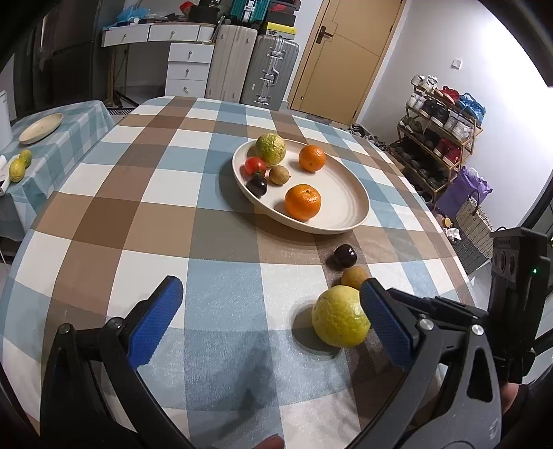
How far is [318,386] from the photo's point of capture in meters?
0.142

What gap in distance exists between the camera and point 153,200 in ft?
0.783

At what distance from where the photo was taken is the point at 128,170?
26.2 centimetres

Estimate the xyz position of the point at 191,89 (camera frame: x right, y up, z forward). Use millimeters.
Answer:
(-706, 1135, 1562)

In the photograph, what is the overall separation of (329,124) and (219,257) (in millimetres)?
3050

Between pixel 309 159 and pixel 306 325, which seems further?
pixel 309 159

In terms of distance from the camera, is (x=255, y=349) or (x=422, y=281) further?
(x=422, y=281)

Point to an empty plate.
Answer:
[40, 129]

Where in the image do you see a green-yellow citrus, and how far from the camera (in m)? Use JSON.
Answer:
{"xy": [270, 149], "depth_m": 0.320}

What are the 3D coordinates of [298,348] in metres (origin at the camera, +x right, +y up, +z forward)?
(0.025, -0.121, 0.167)

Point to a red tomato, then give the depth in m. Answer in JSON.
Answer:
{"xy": [255, 166], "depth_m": 0.300}

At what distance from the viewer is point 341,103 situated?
2724 mm

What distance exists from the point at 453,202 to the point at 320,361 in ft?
5.563

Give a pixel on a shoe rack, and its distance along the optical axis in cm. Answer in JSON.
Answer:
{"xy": [439, 138], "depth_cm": 139.4}

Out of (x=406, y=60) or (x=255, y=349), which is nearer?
(x=255, y=349)

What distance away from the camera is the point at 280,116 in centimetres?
58.8

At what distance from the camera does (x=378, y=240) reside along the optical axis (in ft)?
1.018

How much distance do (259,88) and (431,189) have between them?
5.721 feet

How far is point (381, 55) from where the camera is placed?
2088 millimetres

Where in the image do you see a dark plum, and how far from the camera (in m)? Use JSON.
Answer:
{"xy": [258, 185], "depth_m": 0.278}

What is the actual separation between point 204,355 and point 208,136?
37.2cm

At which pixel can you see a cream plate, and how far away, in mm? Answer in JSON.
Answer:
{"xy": [346, 204], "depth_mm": 337}

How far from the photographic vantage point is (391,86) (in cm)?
219.9
